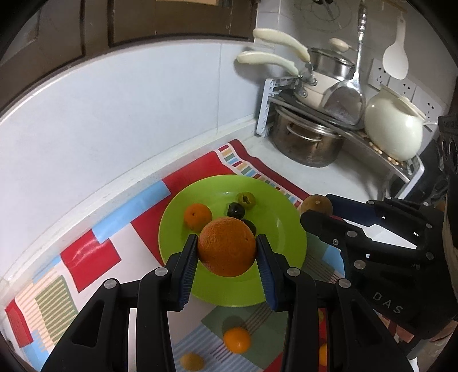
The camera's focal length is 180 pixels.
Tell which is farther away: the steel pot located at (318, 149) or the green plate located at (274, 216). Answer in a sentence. Seen from the camera, of the steel pot located at (318, 149) and the green plate located at (274, 216) the further one is the steel pot.
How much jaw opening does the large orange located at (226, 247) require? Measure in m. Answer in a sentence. In reality, the large orange located at (226, 247) is 0.035 meters wide.
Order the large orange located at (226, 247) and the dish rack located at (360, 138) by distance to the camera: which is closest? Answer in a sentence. Between the large orange located at (226, 247) and the dish rack located at (360, 138), the one that comes first in depth is the large orange.
